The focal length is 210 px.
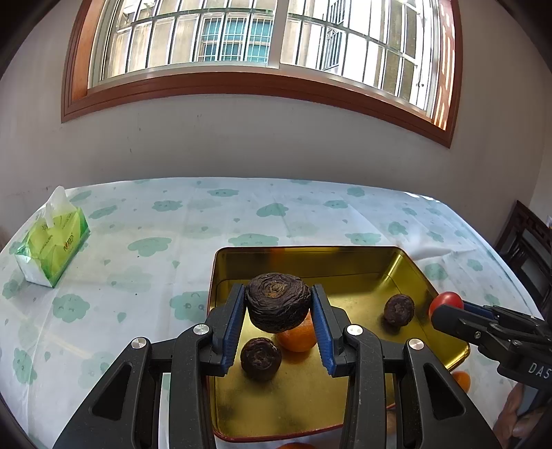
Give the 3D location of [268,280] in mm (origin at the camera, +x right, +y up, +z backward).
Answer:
(-5, -27, -121)

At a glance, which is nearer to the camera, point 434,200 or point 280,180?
point 280,180

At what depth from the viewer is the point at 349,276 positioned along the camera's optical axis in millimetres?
267

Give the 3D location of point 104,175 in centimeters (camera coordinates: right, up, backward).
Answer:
(-59.1, 19.9, -52.4)

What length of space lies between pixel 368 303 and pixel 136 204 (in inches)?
17.45

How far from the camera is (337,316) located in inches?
3.52

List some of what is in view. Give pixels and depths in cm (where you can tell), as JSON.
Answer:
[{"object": "cloud-printed cloth", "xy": [138, 241], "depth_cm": 27.1}, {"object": "gold-lined tin tray", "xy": [411, 273], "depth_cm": 22.7}, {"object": "dark wrinkled fruit", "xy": [278, 301], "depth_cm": 10.7}, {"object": "green tissue pack", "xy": [52, 248]}]

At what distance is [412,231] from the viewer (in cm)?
40.1

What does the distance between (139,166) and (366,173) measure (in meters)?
0.761

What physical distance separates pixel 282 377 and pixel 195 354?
0.413 feet

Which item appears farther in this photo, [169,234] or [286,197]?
[286,197]

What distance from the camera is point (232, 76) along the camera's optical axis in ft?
1.480

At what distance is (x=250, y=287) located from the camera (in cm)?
11.7

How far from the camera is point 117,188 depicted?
0.405 m

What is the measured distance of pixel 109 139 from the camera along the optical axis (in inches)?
18.42

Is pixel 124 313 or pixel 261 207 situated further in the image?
pixel 261 207

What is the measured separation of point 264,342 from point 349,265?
152 mm

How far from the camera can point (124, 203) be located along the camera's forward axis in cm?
35.6
